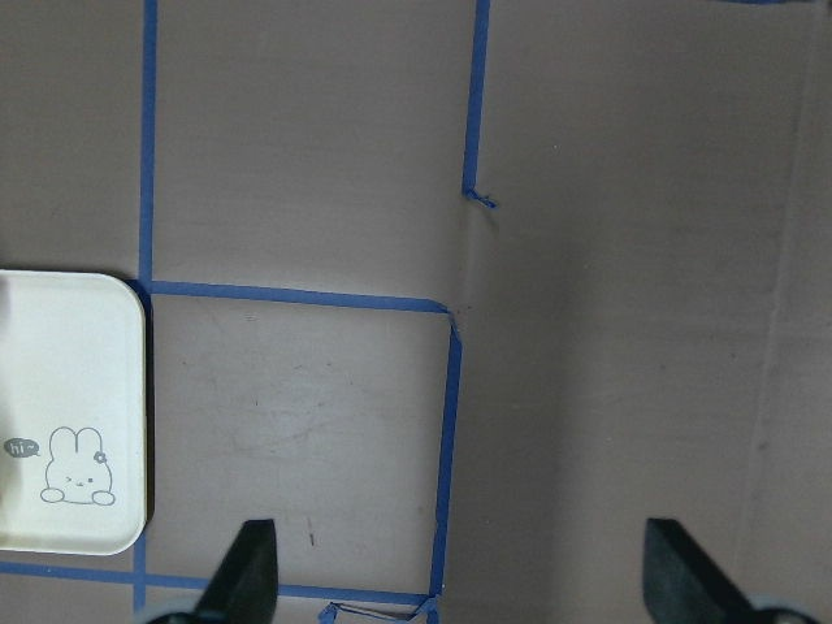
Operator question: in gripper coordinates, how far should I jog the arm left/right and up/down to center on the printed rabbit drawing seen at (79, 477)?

left by 28.5 centimeters / down by 10.8 centimeters

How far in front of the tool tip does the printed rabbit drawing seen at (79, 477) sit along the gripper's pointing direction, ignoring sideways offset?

30.7 centimeters

